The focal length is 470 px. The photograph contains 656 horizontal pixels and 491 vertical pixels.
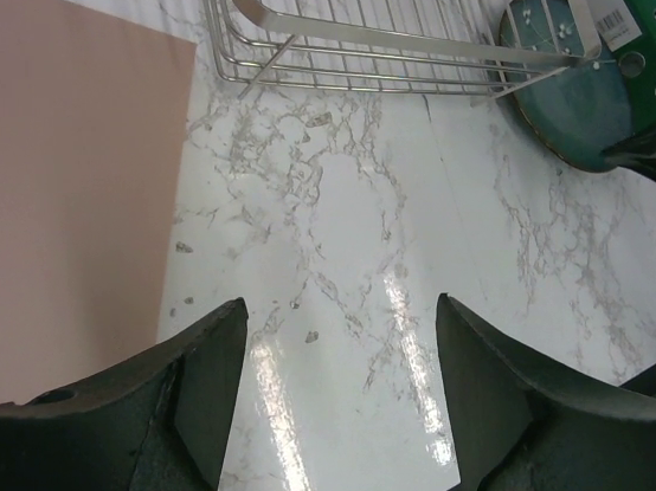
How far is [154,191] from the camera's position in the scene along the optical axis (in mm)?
284

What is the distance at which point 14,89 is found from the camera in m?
0.26

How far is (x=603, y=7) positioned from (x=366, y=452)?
550 mm

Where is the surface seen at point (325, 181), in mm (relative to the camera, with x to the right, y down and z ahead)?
(-2, -49, 356)

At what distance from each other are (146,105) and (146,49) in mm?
38

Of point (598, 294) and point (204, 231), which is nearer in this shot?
point (204, 231)

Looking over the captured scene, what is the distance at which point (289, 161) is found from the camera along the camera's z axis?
0.35 meters

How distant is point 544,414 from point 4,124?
293 mm

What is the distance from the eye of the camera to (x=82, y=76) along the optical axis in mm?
275

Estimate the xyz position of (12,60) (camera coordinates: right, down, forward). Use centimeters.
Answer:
(-17.4, -10.2, 26.0)

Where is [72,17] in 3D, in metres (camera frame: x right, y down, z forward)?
(-0.150, -0.134, 0.277)

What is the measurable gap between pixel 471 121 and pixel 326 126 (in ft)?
0.53

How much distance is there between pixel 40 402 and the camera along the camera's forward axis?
72 mm

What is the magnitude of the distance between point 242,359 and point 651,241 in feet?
1.89

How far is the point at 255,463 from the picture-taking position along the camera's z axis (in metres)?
0.29

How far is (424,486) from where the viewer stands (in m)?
0.33

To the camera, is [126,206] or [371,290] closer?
[126,206]

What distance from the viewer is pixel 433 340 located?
1.203 ft

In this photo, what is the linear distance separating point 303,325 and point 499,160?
0.26 metres

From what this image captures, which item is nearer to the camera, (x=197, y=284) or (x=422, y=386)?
(x=197, y=284)

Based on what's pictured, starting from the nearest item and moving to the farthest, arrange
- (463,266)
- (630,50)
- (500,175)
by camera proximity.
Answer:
(463,266)
(500,175)
(630,50)

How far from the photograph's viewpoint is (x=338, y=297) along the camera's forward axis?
0.34m

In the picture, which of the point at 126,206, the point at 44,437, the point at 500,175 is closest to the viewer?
the point at 44,437
